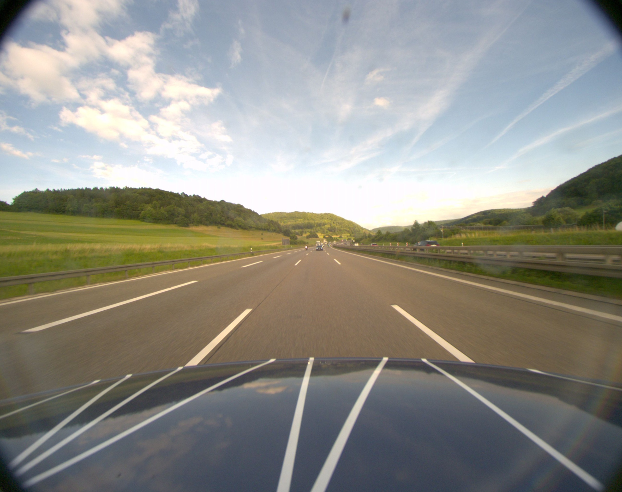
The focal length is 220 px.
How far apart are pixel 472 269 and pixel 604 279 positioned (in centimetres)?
458

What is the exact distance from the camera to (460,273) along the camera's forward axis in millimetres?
10242

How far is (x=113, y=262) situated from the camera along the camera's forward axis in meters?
18.2

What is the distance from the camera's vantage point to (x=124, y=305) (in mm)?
6645

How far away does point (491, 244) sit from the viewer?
34.4 meters

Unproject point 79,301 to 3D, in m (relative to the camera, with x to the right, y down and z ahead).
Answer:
(-7.73, 1.76, 7.26)

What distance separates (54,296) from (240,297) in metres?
7.22

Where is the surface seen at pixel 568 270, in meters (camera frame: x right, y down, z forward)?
(7.21, 0.61, 6.14)

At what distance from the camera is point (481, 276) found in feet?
29.8

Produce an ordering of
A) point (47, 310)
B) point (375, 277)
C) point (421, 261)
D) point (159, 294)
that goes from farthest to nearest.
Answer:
point (421, 261) > point (375, 277) > point (159, 294) > point (47, 310)

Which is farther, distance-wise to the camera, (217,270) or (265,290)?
(217,270)

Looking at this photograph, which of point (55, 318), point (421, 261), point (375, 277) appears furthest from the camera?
point (421, 261)

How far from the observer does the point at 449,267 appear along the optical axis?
1146 centimetres

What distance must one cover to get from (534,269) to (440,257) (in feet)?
18.1

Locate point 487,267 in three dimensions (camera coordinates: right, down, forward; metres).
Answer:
(7.60, 0.83, 9.49)

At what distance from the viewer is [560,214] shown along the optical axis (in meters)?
57.2

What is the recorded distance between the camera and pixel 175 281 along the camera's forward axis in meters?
11.0

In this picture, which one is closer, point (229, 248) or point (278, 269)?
point (278, 269)

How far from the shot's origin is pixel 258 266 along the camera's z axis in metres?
17.5

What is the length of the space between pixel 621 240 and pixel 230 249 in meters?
50.4

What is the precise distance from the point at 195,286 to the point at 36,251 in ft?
83.3

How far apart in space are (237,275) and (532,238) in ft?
123

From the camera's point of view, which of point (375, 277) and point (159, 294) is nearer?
point (159, 294)
